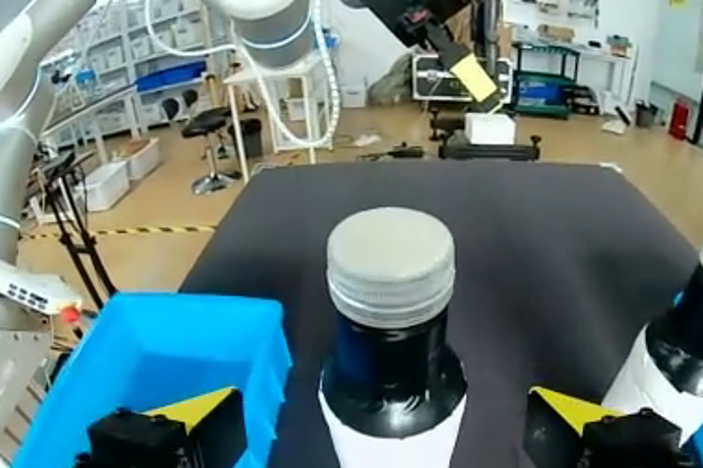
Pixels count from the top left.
Ignore everything else; how wide is the cap seen at (389,256) (inches)?
=> 1.4 inches
